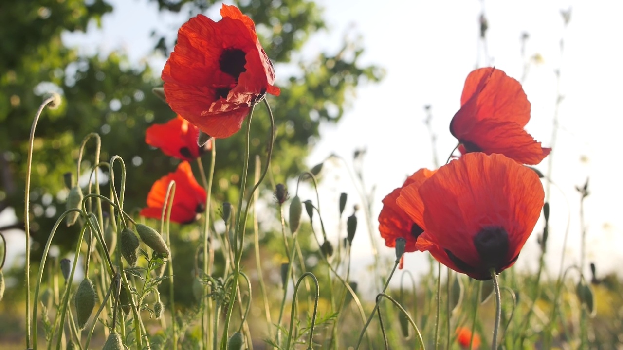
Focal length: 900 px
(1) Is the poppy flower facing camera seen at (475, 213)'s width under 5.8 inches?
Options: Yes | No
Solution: Yes
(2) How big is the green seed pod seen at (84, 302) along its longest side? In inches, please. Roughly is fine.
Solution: 1 inch
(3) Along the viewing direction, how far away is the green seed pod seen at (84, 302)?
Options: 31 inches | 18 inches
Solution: 18 inches
